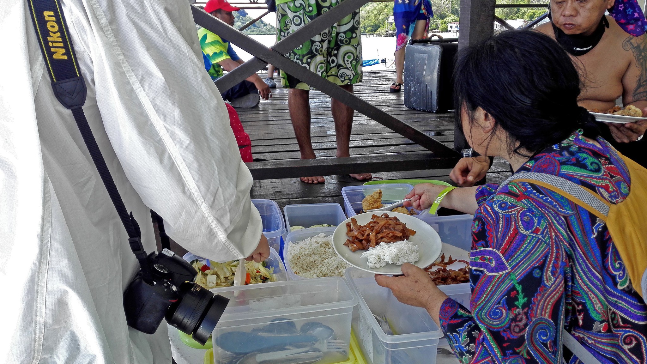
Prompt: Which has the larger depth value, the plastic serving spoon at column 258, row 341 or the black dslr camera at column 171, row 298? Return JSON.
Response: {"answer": "plastic serving spoon"}

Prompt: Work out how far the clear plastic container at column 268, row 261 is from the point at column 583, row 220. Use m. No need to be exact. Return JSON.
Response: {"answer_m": 0.86}

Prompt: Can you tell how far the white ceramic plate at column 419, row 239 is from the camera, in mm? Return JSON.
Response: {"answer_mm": 1493}

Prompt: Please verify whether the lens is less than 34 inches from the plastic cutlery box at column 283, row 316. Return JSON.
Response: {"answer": false}

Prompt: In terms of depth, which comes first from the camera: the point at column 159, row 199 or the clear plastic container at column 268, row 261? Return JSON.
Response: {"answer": "point at column 159, row 199"}

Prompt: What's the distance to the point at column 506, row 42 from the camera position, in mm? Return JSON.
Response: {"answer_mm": 1132}

